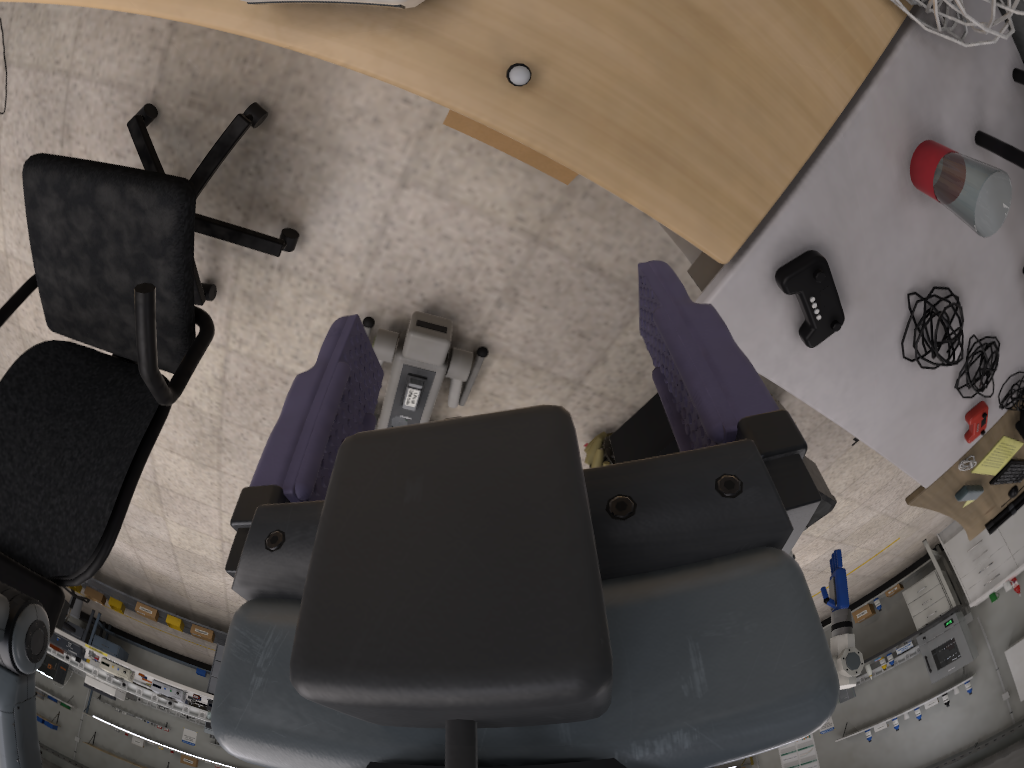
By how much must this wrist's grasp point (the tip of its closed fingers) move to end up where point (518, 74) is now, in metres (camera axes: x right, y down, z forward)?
(0.009, -0.252, 0.190)

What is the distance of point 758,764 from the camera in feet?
13.41

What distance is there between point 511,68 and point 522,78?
0.085ft

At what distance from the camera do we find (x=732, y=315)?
55.7 cm

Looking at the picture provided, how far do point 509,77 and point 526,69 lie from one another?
0.03 meters

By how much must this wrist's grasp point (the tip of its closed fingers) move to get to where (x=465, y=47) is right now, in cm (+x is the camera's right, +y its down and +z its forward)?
(-3.9, -28.9, 19.0)

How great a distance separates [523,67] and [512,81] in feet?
0.06

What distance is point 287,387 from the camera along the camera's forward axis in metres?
1.55

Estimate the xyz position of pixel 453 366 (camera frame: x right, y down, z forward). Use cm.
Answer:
(-17.3, -5.2, 135.6)

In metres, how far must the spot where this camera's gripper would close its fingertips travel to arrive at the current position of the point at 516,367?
1.38

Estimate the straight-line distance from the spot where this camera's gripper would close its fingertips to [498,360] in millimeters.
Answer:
1354

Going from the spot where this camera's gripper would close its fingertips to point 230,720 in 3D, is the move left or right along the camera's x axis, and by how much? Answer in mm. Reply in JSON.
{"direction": "left", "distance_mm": 39}

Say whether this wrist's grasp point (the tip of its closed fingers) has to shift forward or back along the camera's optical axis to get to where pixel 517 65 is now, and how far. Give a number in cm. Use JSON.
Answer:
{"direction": "forward", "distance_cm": 20.2}

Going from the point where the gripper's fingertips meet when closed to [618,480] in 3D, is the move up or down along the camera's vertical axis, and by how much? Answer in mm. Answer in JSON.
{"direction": "down", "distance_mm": 37}

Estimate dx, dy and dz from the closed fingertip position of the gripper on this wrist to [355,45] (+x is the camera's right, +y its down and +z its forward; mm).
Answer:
(-143, -296, 178)

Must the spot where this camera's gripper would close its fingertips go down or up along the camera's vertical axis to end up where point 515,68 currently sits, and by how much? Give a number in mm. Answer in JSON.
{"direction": "up", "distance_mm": 259}

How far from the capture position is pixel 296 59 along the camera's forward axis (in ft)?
2.80

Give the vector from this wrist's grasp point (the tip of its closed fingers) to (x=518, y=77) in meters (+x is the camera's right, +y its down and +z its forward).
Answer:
(0.009, -0.250, 0.191)

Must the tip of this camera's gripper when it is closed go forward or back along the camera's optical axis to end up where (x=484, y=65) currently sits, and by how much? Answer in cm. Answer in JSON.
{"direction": "forward", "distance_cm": 20.3}

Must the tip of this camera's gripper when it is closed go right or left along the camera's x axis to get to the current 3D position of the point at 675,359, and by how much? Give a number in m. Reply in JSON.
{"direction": "right", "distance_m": 0.044}
